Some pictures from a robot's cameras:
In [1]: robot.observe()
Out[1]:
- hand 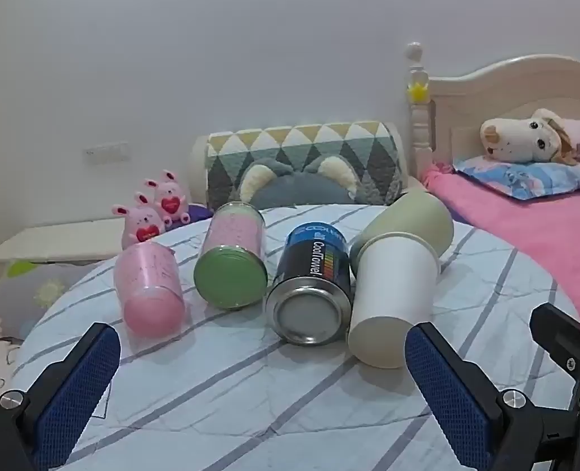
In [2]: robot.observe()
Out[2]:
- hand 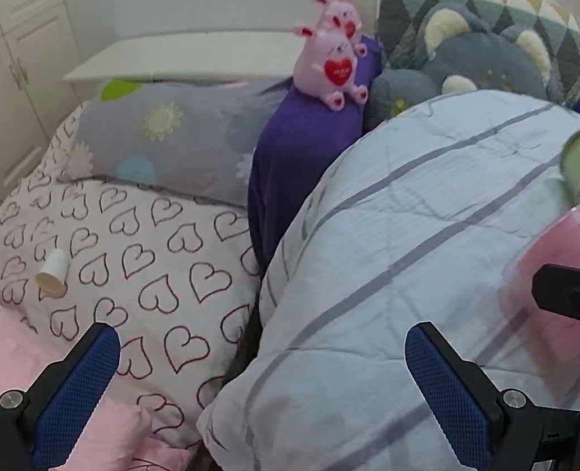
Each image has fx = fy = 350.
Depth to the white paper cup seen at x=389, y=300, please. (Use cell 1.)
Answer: Roughly 21.6 centimetres.
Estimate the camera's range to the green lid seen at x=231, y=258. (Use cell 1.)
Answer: Roughly 30.1 centimetres.
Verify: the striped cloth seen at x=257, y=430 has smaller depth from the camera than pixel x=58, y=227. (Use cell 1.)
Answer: Yes.
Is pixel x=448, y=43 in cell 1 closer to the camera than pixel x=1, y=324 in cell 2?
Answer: No.
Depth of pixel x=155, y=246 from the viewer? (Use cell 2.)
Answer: Roughly 72.3 centimetres.
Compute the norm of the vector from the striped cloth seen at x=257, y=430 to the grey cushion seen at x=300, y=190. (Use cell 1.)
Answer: Roughly 86.7 centimetres.
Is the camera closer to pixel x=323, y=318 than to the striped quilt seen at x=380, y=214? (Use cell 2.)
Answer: Yes.
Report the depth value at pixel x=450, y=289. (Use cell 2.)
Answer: Roughly 17.2 centimetres.
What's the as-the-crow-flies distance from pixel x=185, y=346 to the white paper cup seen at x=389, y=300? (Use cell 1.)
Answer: Roughly 16.2 centimetres.
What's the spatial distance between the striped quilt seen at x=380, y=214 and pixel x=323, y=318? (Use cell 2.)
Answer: Roughly 7.6 centimetres.
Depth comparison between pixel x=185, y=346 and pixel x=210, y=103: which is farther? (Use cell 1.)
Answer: Pixel x=210, y=103.
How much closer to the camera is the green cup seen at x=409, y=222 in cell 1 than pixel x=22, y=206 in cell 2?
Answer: 51.0 centimetres.
